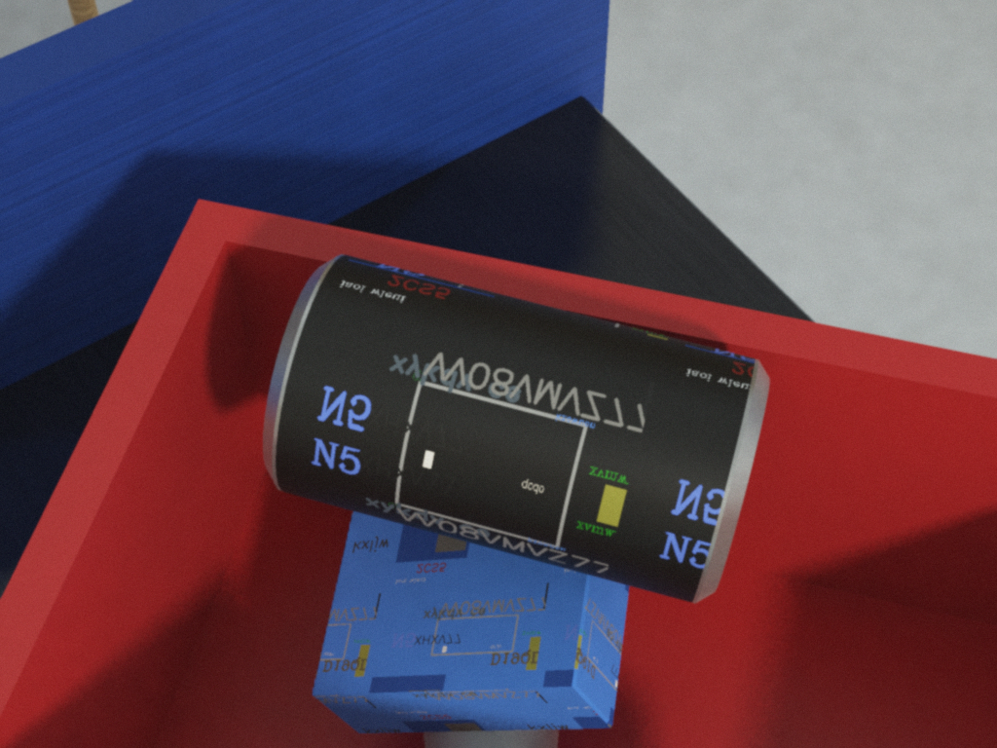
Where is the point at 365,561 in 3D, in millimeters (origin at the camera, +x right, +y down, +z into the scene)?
(-39, 55, 497)

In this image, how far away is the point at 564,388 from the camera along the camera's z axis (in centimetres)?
41.9

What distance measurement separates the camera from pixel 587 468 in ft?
1.36

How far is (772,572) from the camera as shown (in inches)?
21.86

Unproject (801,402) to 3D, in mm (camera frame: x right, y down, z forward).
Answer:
(86, 8, 479)

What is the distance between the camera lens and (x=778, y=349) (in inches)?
18.33

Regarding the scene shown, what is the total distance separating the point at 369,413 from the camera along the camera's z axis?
42.2 cm

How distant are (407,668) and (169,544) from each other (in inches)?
3.26

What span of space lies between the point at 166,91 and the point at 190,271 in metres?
0.10

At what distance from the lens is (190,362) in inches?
18.97

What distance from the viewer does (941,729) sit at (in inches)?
20.65

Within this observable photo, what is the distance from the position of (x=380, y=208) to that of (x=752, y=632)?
0.23 metres

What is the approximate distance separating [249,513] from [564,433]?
18.7 cm

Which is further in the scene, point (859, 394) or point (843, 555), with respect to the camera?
point (843, 555)

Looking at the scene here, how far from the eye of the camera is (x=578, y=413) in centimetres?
41.7

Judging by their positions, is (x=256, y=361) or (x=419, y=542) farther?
(x=256, y=361)

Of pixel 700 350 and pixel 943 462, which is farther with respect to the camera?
pixel 943 462
